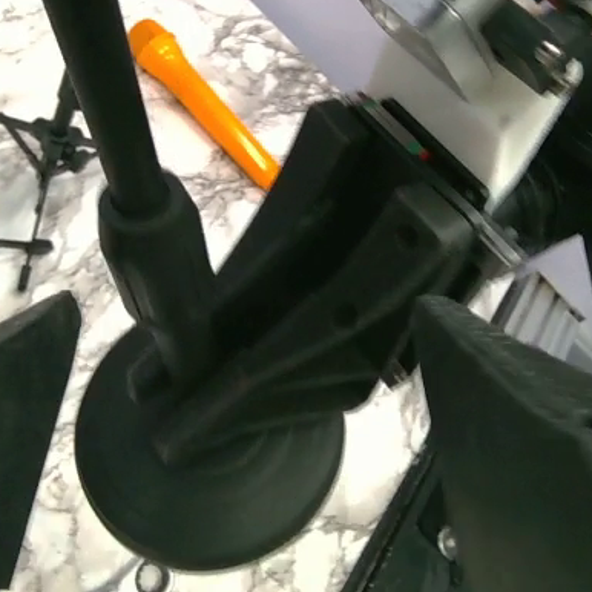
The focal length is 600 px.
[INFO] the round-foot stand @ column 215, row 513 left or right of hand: Left.
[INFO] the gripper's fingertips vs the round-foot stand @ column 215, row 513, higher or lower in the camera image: Higher.
